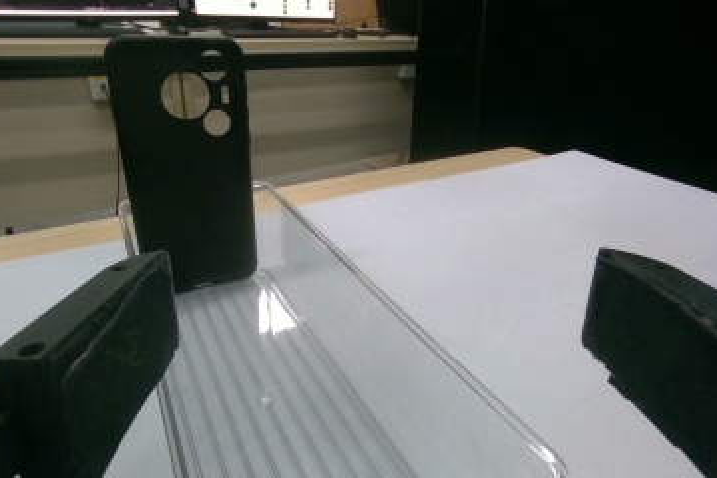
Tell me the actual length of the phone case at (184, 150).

about 6.5 inches

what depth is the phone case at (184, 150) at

about 10.7 inches

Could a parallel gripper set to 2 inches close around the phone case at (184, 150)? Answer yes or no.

no

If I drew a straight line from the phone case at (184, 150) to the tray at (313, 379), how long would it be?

about 6.4 inches

